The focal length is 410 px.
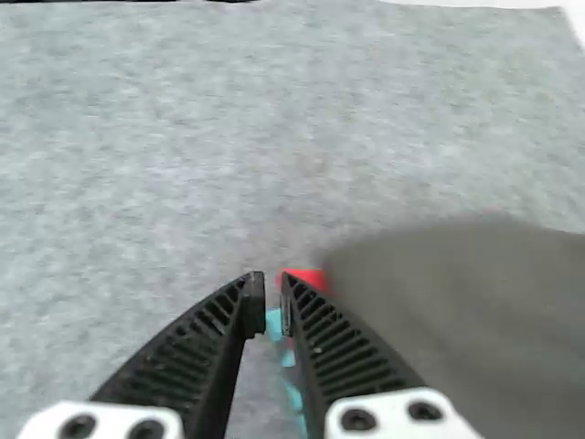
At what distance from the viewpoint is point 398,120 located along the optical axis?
308 millimetres

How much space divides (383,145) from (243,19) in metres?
0.14

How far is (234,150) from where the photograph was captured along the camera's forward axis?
0.25 metres

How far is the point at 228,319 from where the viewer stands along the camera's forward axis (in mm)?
108

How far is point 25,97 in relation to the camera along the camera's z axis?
22.4 centimetres

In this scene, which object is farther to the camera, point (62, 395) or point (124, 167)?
point (124, 167)

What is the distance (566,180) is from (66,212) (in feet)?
1.20

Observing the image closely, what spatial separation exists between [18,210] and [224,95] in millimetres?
134

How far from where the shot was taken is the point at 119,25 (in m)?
0.26

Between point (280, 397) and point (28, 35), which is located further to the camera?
point (28, 35)

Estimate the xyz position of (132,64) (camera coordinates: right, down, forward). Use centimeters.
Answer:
(-9.2, -9.2, 25.5)

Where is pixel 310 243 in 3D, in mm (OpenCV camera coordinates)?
(16, 17, 241)

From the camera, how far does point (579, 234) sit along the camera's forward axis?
0.32 metres

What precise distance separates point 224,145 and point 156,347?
0.571 ft

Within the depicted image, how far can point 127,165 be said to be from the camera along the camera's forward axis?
0.742 ft

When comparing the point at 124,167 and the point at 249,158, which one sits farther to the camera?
the point at 249,158

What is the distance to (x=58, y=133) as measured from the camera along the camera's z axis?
0.22 m

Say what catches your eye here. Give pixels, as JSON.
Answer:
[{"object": "red folded shirt", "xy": [303, 275]}, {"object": "thin teal shirt", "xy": [274, 323]}]
